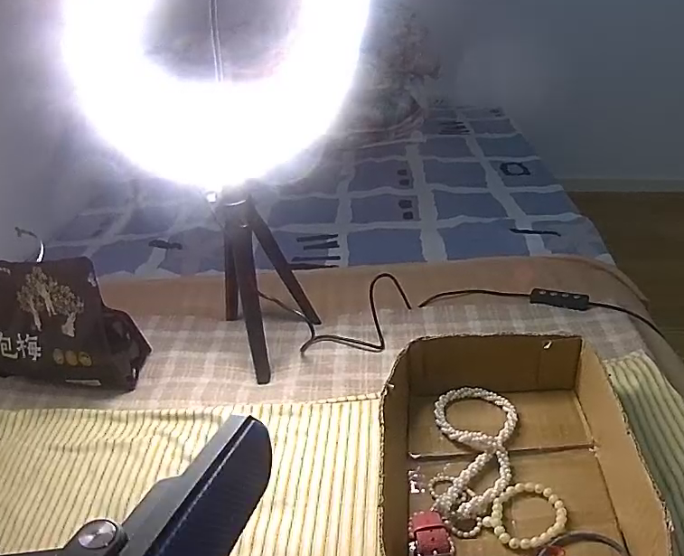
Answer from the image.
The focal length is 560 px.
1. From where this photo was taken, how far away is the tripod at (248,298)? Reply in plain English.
I'd say 55.8 cm.
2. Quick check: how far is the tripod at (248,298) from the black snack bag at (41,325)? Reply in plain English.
roughly 24.1 cm
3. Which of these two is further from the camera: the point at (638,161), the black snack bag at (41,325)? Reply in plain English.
The point at (638,161) is further.
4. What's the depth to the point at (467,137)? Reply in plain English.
132.6 cm from the camera.
